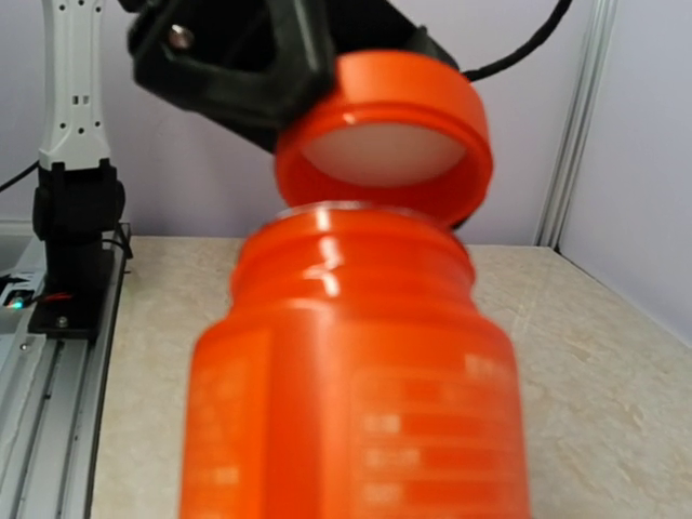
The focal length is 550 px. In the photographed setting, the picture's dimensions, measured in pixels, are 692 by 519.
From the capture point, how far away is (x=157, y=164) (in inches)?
30.03

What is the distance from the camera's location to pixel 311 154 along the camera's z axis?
0.119m

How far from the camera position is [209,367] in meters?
0.069

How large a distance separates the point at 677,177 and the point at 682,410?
37.2cm

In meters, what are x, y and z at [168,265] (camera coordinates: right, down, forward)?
(-0.217, 0.007, 0.678)

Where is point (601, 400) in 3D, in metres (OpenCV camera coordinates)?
(0.269, 0.145, 0.527)

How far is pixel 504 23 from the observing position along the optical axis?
2.691 ft

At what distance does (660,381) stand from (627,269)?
0.989ft

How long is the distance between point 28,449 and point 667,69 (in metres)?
0.924

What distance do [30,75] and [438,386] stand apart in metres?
0.794

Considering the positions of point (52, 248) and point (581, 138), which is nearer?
point (52, 248)

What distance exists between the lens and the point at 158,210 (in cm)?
79.1

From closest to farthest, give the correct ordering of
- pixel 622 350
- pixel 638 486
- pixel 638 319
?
pixel 638 486
pixel 622 350
pixel 638 319

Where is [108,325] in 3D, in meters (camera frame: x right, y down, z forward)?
(-0.234, 0.067, 0.531)

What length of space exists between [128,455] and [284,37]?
35.8 cm

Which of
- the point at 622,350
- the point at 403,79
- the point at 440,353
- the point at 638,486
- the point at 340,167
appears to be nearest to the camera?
the point at 440,353

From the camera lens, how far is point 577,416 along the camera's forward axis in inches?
19.57

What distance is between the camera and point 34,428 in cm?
38.1

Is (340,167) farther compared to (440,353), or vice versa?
(340,167)

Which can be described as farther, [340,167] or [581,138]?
[581,138]

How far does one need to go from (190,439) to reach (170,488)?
0.333 meters

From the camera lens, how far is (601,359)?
1.987ft

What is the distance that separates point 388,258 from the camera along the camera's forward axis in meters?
0.070
